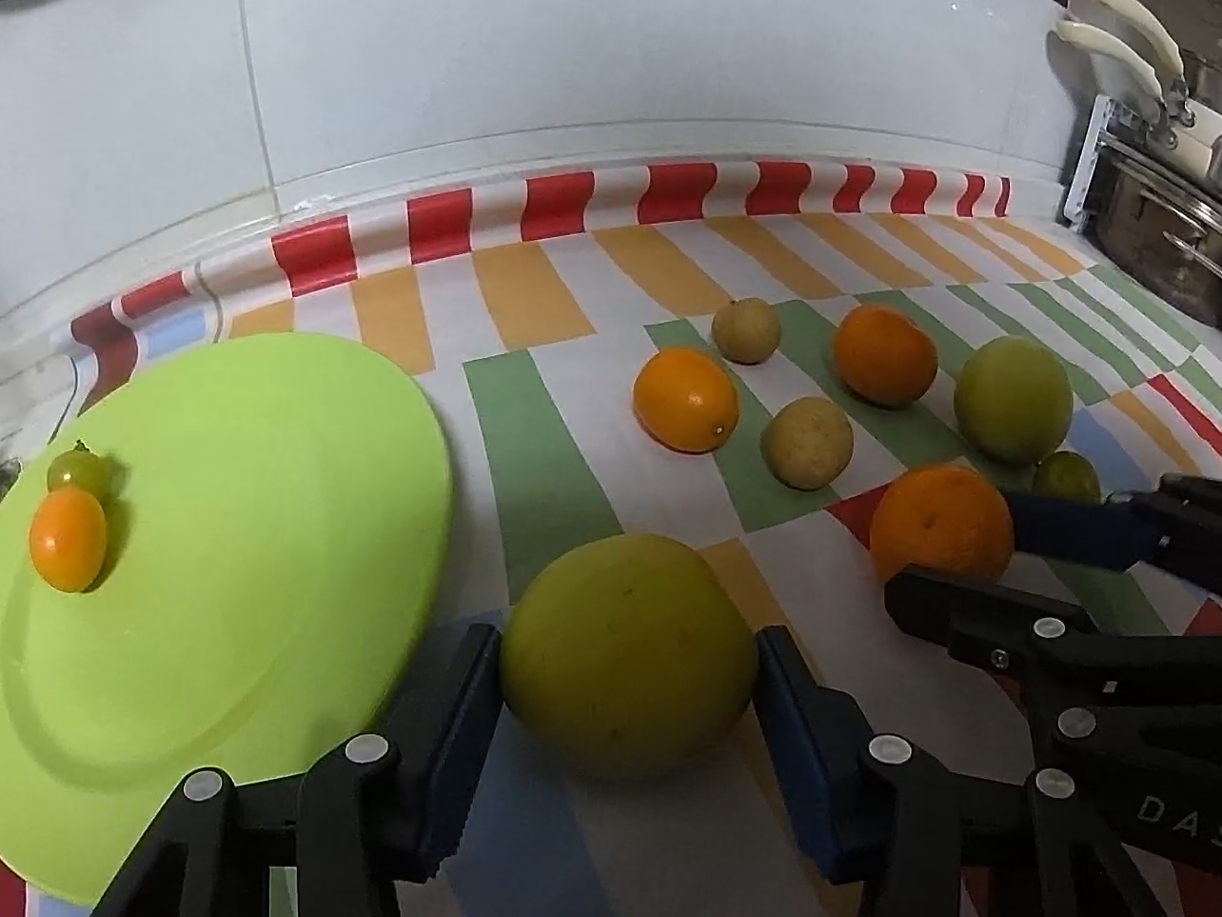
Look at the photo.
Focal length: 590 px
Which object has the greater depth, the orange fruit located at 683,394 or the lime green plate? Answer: My answer is the orange fruit.
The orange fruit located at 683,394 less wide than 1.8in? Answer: yes
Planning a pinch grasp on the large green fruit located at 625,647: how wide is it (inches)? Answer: 1.7in or so.
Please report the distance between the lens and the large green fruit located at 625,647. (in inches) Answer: It's about 3.7in away.
